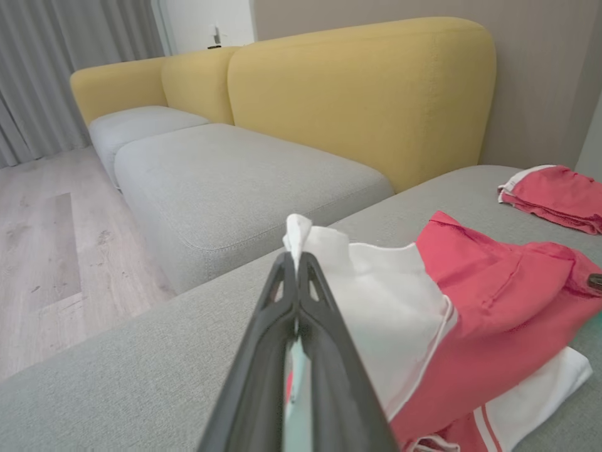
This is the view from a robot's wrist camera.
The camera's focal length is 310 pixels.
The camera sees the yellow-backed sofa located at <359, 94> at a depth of 85.5cm.
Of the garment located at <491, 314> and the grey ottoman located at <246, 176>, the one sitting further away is the grey ottoman.
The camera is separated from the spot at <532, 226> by 45.3cm.
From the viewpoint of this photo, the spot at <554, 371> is 25.2cm away.
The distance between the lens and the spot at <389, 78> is 76.7cm.
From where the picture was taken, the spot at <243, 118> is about 148.2cm away.
